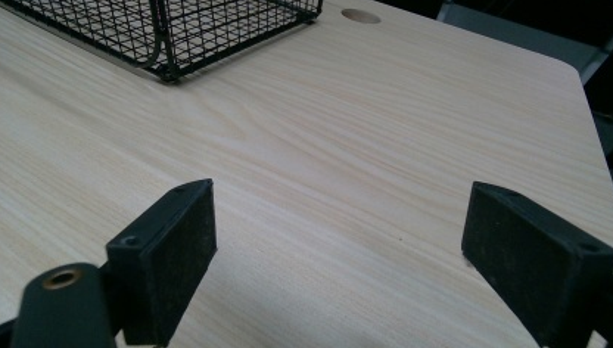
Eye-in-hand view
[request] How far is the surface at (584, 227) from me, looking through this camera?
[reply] Roughly 176 mm
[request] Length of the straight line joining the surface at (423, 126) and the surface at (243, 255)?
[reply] Roughly 158 mm
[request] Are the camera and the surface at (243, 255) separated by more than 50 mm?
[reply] Yes
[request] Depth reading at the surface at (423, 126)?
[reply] Roughly 225 mm
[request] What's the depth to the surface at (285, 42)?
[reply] Roughly 290 mm
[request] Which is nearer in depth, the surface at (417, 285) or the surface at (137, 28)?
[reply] The surface at (417, 285)
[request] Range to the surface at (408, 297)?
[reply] Roughly 130 mm
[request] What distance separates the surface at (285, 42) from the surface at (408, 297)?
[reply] Roughly 242 mm
